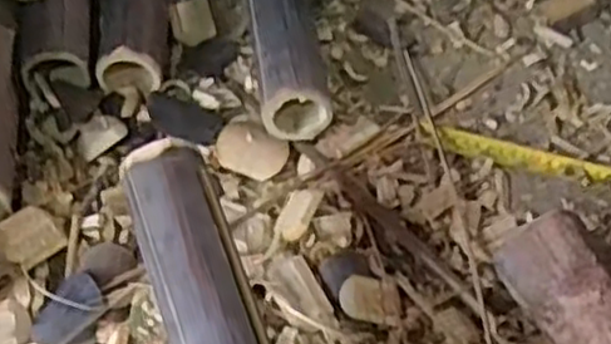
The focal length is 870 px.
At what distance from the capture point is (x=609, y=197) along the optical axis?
0.703 m

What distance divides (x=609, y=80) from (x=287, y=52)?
0.289 metres

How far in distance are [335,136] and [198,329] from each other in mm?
276

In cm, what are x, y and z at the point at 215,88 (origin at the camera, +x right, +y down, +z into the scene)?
(-7.7, -7.0, 73.6)

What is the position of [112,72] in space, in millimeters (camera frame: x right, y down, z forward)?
(-162, -83, 725)

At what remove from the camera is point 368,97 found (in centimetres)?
75.0

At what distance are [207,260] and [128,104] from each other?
25.3cm

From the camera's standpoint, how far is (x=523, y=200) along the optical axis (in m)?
0.703

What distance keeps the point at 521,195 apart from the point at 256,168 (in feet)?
0.704

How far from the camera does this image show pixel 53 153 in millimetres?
696

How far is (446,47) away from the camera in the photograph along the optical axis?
0.796 meters

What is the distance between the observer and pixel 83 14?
74.6 centimetres

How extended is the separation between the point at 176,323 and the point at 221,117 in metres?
0.267

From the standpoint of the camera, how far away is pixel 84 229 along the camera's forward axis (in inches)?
25.79

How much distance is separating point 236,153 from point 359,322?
0.176 m

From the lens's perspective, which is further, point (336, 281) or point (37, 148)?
point (37, 148)

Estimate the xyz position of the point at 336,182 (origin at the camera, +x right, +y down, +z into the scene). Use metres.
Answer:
(0.024, 0.009, 0.686)

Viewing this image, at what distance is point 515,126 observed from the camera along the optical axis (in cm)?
74.4

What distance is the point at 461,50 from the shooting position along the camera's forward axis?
794 millimetres

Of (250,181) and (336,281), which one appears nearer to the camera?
(336,281)

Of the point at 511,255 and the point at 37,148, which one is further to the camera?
the point at 37,148
